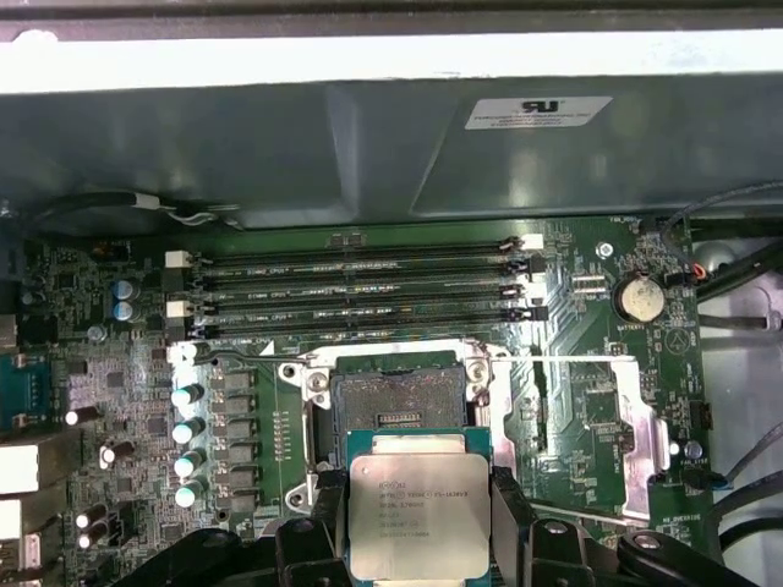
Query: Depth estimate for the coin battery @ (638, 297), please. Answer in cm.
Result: 21.8
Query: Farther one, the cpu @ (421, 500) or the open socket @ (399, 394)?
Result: open socket
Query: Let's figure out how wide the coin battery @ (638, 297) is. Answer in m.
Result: 0.023
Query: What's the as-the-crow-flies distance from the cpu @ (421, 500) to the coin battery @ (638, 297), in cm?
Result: 13.9
